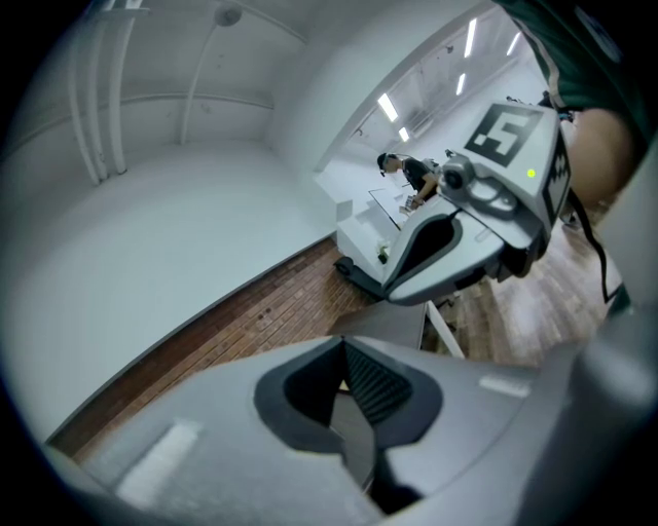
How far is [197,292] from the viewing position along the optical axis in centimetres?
68.2

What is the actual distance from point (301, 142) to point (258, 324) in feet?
6.121

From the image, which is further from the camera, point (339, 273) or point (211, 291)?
point (339, 273)

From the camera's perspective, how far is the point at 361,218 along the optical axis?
7.180ft

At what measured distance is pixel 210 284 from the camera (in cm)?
74.3

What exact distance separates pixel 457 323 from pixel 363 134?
13.664 ft

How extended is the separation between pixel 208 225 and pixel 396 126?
5.304m

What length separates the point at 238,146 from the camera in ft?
4.531

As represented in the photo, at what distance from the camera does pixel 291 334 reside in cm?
102.0

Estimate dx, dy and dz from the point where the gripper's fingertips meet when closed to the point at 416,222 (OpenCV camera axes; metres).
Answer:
(0.076, -0.094, 0.037)

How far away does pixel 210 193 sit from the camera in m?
0.969

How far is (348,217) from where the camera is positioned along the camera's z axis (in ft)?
6.035

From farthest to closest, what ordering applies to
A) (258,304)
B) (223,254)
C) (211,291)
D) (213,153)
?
(213,153) > (258,304) > (223,254) > (211,291)

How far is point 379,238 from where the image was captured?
7.442 ft

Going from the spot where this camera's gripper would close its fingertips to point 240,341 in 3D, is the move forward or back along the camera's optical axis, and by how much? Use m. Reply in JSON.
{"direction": "forward", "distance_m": 0.694}

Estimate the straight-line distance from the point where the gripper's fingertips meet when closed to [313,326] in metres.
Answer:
1.145

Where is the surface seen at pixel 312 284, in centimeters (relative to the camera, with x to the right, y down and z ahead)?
(-20.7, 19.9, 133.2)

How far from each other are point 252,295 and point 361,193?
246.4 centimetres

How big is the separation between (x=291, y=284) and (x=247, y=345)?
1.828ft

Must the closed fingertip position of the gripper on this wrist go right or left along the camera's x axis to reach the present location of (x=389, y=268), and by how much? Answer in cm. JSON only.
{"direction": "right", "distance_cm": 4.4}

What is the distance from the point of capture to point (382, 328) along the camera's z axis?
0.739 meters

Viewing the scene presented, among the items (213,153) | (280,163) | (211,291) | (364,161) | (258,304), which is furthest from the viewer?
(364,161)

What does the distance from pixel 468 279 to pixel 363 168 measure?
14.268 ft

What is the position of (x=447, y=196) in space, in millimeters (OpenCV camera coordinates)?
(107, -62, 123)

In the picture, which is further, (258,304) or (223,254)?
(258,304)

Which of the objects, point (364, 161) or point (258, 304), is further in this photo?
point (364, 161)

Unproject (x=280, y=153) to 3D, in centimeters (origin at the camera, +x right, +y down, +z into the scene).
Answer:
(-70.6, -137.1, 167.6)
